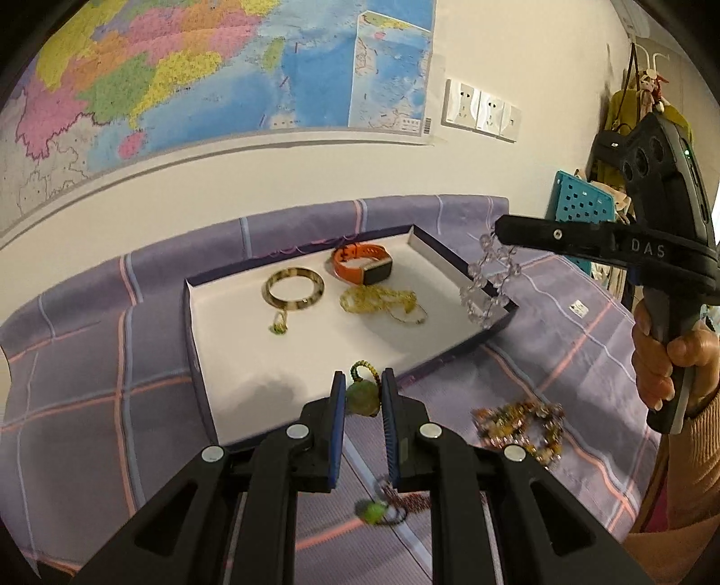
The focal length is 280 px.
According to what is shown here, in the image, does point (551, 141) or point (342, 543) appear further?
point (551, 141)

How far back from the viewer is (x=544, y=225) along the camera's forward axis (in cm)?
12.8

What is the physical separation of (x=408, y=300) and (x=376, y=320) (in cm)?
4.3

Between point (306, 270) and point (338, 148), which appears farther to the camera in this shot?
point (338, 148)

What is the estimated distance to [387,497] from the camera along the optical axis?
149 mm

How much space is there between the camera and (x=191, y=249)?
0.293 meters

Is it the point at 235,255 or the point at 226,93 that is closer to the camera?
the point at 226,93

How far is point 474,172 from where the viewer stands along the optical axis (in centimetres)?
48.6

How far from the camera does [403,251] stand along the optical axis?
0.367m

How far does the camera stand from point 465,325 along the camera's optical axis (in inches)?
10.79

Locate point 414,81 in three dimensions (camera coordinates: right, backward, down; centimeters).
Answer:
(8.2, -30.7, -34.9)

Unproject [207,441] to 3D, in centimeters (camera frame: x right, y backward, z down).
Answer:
(-11.0, -16.0, 9.4)

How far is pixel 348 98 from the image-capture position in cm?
28.7

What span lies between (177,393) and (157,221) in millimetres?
222

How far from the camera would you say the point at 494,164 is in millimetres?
496

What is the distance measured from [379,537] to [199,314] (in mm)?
250

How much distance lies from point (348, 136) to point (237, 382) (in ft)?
1.097

